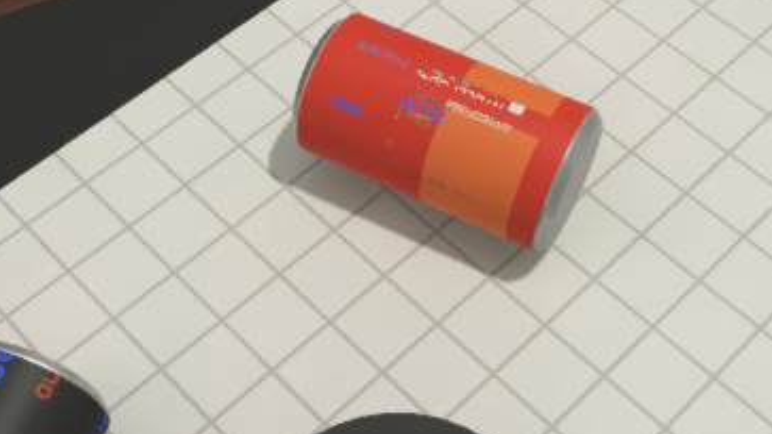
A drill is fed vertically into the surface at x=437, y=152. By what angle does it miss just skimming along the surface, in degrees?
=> Approx. 38°
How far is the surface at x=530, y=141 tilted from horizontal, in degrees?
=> Approx. 19°
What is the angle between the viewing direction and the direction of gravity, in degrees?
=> Approx. 32°
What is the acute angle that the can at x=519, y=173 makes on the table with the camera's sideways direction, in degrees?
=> Approx. 28°
